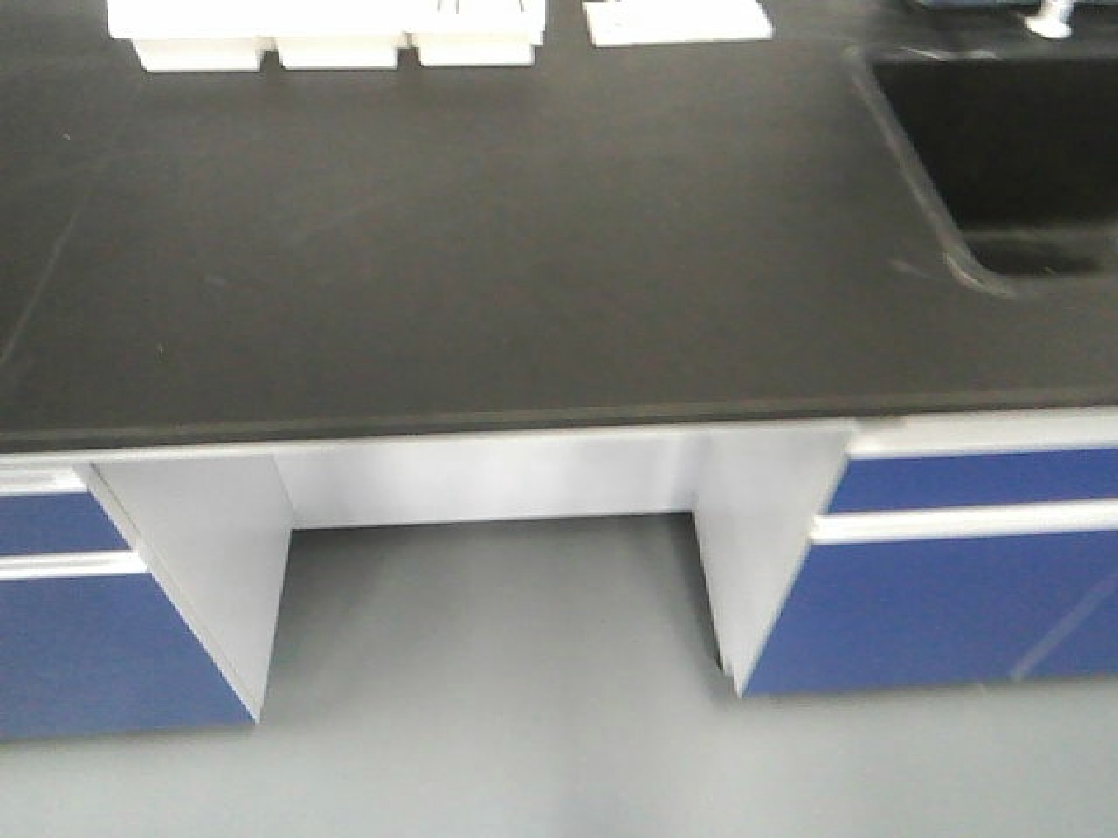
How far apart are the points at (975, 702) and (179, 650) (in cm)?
111.0
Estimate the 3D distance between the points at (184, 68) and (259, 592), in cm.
67.6
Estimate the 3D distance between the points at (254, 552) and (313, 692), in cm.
28.8
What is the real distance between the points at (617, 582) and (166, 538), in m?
0.763
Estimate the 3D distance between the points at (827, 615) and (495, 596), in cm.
60.2
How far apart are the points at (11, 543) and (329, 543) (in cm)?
69.6
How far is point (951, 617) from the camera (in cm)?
102.3
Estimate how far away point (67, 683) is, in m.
1.027
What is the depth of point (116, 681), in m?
1.044
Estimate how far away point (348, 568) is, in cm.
146.3
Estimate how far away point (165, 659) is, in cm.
100.6
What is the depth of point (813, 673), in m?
1.135
